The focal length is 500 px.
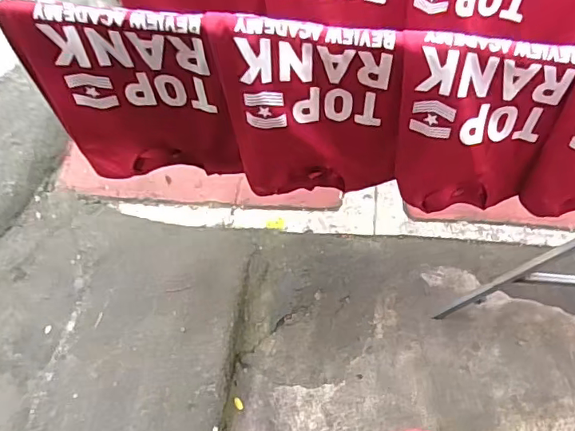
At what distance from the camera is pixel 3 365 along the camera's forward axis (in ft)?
3.949

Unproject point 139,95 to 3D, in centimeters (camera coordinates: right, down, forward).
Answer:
(-23.4, -19.2, 89.1)

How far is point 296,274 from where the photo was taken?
1.306 meters

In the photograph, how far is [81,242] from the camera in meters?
1.402

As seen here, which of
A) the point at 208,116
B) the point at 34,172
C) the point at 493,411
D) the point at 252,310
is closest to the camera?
the point at 208,116

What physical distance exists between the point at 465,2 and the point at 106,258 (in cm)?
102.5

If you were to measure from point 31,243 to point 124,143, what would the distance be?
61.3 centimetres

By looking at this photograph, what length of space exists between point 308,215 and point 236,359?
44.1 cm

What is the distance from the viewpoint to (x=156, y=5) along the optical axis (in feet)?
3.662

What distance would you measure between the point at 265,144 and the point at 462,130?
32.9cm

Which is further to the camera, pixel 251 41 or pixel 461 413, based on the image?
pixel 461 413

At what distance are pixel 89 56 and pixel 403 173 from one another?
1.745 ft

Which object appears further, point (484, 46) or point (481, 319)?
point (481, 319)

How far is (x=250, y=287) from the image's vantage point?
1.287m

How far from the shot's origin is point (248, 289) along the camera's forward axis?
4.210 ft

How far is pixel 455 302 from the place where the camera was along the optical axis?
45.87 inches

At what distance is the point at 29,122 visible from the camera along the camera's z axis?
1.569 metres

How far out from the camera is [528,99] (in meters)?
0.749

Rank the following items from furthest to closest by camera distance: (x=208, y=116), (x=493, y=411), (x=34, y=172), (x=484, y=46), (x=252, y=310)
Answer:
(x=34, y=172) > (x=252, y=310) > (x=493, y=411) > (x=208, y=116) > (x=484, y=46)

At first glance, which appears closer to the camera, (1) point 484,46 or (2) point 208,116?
(1) point 484,46

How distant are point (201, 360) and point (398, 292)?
497 millimetres

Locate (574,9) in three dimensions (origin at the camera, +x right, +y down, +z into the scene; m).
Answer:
(0.552, -0.397, 0.929)

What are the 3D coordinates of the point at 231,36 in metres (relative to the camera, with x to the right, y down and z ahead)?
(-0.073, -0.249, 0.753)
